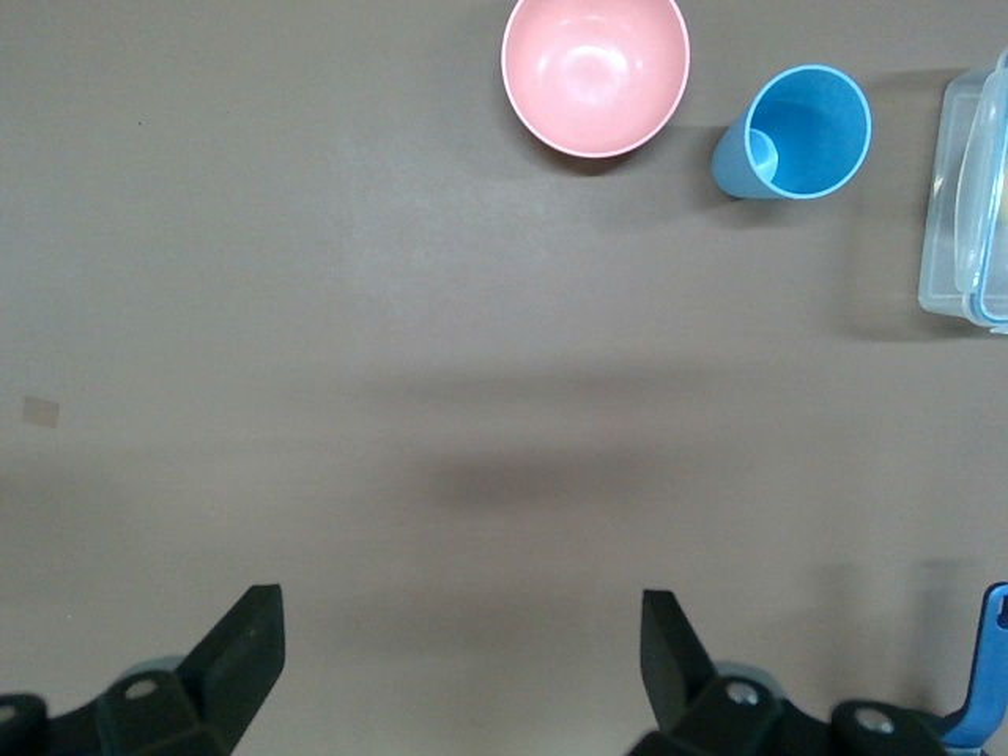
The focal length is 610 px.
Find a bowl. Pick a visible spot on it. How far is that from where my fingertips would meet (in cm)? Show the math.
Where the fingertips would meet: pixel (467, 602), depth ≈ 16.4 cm
Bowl: pixel (596, 70), depth ≈ 47.1 cm
Ahead = object depth − fingertip depth = 47.1 − 16.4 = 30.7 cm
Right of the fingertips ≈ 7.9 cm
Down from the fingertips ≈ -30.1 cm
Total distance = √(ahead² + right² + down²) = √(30.7² + 7.9² + (-30.1)²) = 43.7 cm
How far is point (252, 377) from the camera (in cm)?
52.1
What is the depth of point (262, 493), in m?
0.54
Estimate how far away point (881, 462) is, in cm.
53.9
